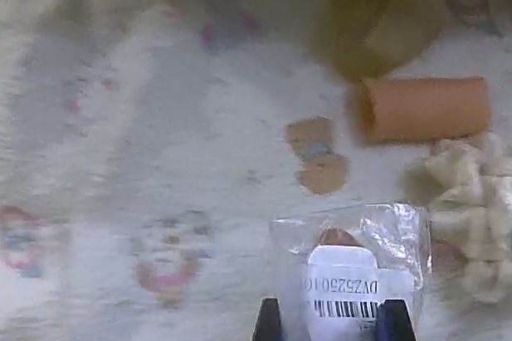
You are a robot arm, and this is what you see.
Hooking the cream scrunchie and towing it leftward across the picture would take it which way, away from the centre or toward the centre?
Toward the centre

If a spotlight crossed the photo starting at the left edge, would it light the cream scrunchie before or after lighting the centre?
After

